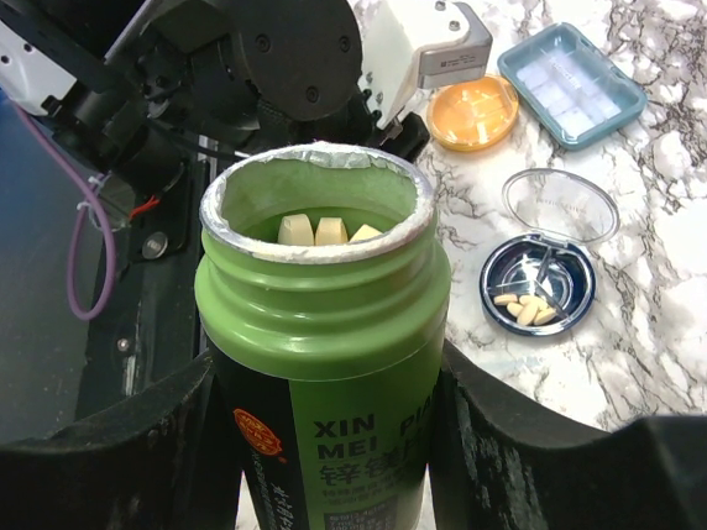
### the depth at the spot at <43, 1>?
0.200 meters.

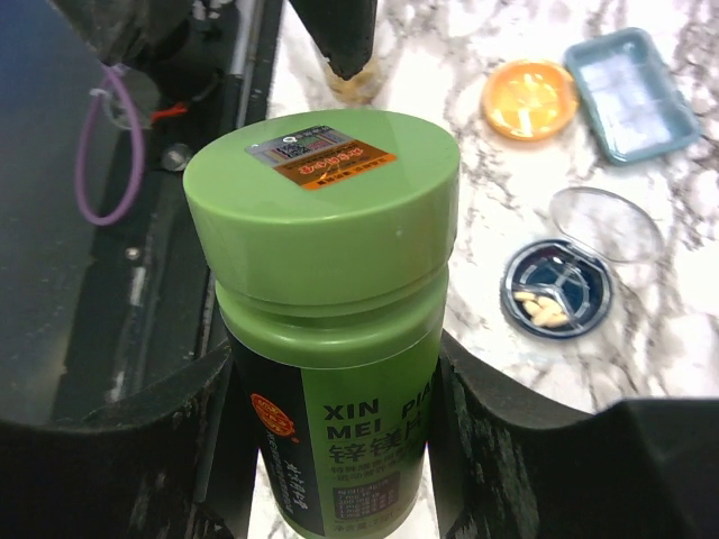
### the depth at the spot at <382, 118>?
0.092 meters.

